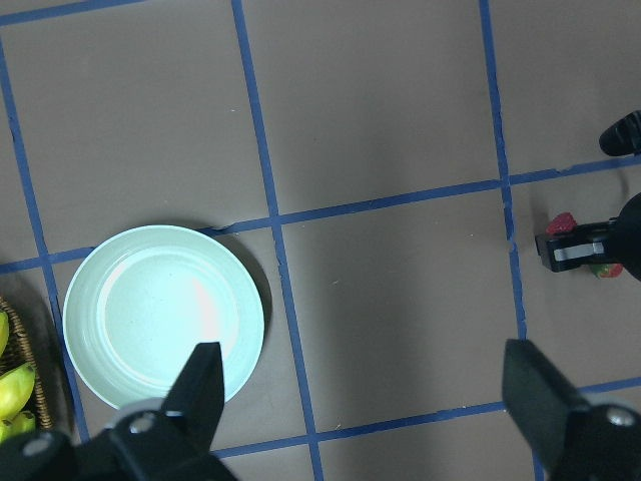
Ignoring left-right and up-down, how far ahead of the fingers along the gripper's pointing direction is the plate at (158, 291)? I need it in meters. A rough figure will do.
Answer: ~0.29 m
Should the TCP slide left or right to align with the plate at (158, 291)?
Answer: Left
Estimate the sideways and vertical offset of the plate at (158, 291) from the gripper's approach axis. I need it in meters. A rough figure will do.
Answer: 0.18 m left, 0.07 m down
